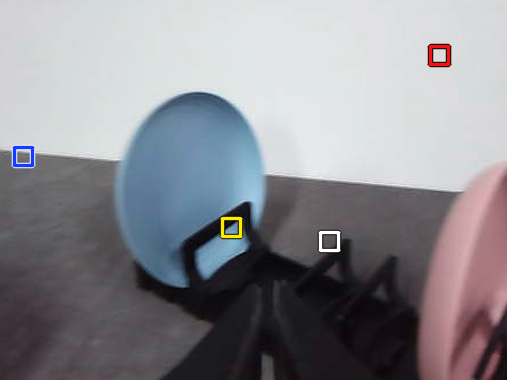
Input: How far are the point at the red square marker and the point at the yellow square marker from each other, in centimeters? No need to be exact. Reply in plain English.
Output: approx 35 cm
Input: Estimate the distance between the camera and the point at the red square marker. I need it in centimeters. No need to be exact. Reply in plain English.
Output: 67 cm or so.
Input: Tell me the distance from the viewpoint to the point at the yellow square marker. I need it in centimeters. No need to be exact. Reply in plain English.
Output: That's 57 cm.
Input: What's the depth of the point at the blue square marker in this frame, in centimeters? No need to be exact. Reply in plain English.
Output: Its depth is about 85 cm.
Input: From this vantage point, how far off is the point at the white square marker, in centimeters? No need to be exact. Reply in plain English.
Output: I'd say 64 cm.
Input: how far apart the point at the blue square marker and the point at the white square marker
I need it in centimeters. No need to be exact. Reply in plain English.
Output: 53 cm or so.
